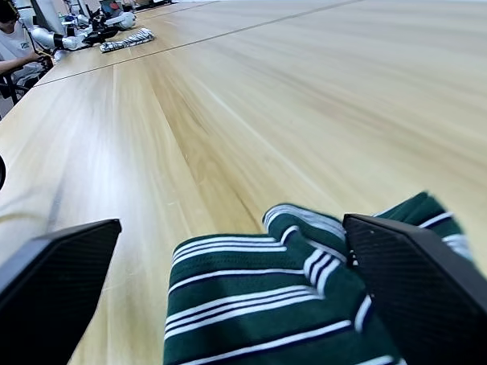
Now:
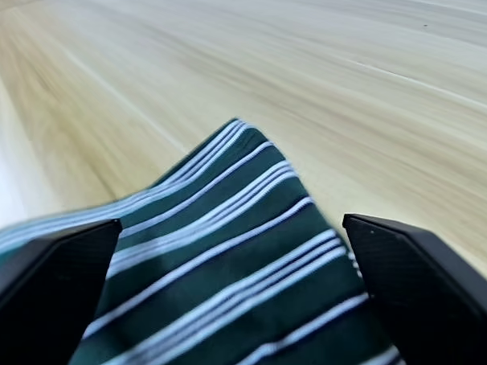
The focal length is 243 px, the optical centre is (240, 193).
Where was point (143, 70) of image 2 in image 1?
[275, 111]
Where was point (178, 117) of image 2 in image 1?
[309, 157]
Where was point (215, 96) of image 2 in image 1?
[346, 139]
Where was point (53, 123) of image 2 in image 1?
[204, 153]
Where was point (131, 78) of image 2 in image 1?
[265, 117]
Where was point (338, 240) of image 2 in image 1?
on the gripper
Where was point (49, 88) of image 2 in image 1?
[199, 123]
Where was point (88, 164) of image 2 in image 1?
[233, 191]
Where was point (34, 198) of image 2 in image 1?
[193, 214]
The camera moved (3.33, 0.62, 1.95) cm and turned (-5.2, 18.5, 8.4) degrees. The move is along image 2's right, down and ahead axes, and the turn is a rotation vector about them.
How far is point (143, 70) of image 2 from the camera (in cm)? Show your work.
Match in image 1: (275, 111)
Lens distortion: small
With the camera's turn undone = (275, 111) rotated by (5.2, -18.5, -8.4) degrees = (181, 86)
Parallax in x = 181 - 143 = 38 px
Pixels from centre = 181 - 240 = -59 px
Depth = (focal length * move right - pixels from centre * move ahead) / parallax = (243 * 3.33 - (-59) * 1.95) / 38 = (809.19 - (-115.05)) / 38 = 924.24 / 38 = 24.3 cm
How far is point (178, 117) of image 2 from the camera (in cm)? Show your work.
Match in image 1: (309, 157)
Lens distortion: small
With the camera's turn undone = (309, 157) rotated by (5.2, -18.5, -8.4) degrees = (222, 132)
Parallax in x = 222 - 178 = 44 px
Pixels from centre = 222 - 240 = -18 px
Depth = (focal length * move right - pixels from centre * move ahead) / parallax = (243 * 3.33 - (-18) * 1.95) / 44 = (809.19 - (-35.1)) / 44 = 844.29 / 44 = 19.2 cm
